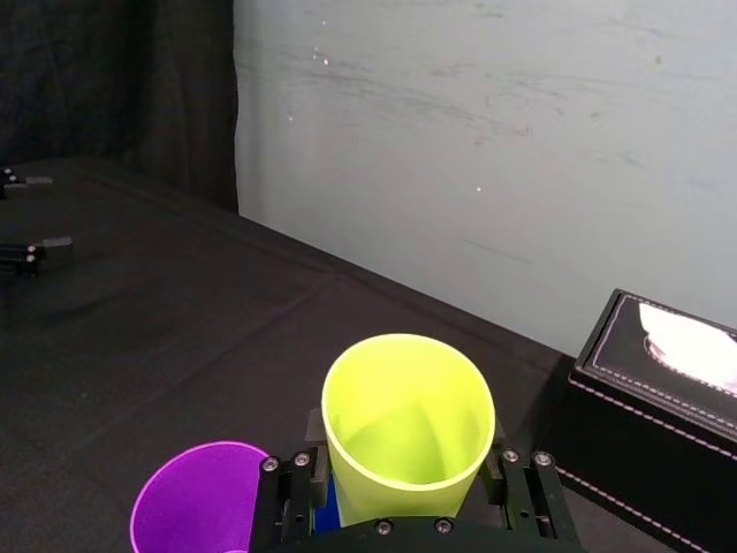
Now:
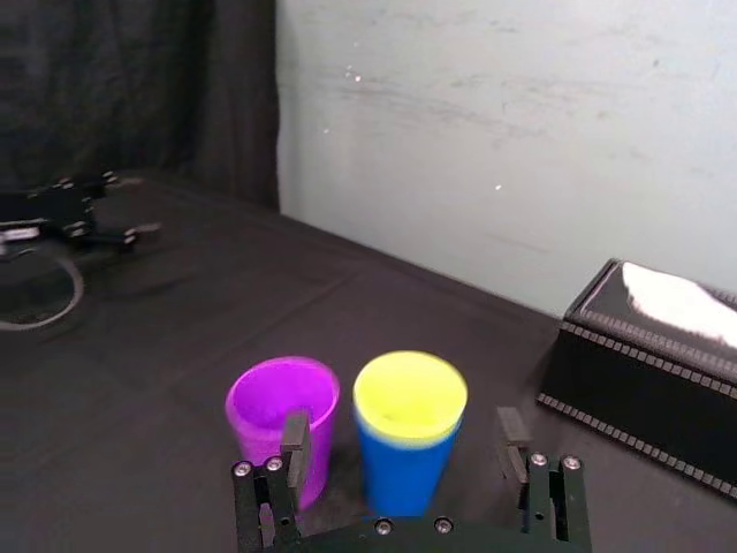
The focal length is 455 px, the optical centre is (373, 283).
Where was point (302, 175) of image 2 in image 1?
[263, 167]
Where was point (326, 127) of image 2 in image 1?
[290, 115]
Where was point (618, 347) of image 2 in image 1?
[640, 413]
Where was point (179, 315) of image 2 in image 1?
[101, 345]
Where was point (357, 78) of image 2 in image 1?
[325, 62]
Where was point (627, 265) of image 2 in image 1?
[642, 306]
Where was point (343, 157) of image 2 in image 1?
[309, 149]
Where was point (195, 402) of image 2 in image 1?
[110, 471]
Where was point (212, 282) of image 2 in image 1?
[147, 301]
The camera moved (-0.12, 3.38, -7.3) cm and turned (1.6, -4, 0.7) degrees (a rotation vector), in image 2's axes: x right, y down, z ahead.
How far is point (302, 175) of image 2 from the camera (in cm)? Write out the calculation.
Match in image 1: (263, 167)
Lens distortion: small
Without the rotation = (263, 167) rotated by (-1.6, 4, -0.7) degrees = (295, 183)
Parallax in y = 183 - 175 = 8 px, too small to triangulate
Depth by eye ≈ 104.4 cm
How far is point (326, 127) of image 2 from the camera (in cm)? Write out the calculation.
Match in image 1: (290, 115)
Lens distortion: small
Without the rotation = (290, 115) rotated by (-1.6, 4, -0.7) degrees = (321, 132)
Parallax in x = 321 - 326 = -5 px, too small to triangulate
Depth by eye ≈ 94.6 cm
